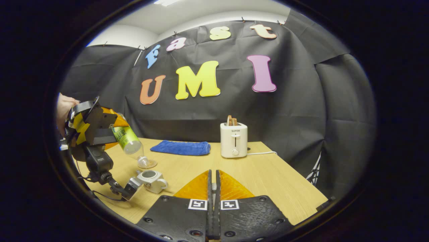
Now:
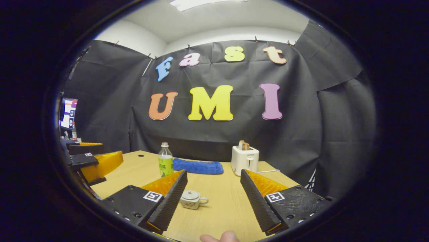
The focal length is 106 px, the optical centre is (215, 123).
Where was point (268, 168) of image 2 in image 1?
[263, 150]
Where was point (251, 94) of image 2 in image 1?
[239, 67]
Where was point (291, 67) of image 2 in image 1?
[282, 42]
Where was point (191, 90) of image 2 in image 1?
[177, 71]
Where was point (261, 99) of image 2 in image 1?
[250, 71]
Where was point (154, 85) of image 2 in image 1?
[144, 72]
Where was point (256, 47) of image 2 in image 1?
[243, 26]
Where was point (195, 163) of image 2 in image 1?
[181, 144]
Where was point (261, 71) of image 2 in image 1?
[249, 45]
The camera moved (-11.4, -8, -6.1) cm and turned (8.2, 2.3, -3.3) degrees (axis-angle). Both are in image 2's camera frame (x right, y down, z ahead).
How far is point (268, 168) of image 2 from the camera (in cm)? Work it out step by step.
Match in image 1: (263, 150)
Lens distortion: too large to triangulate
Depth by eye ~ 58.0 cm
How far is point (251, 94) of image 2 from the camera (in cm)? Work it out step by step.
Match in image 1: (239, 67)
Lens distortion: too large to triangulate
Depth by eye ~ 74.1 cm
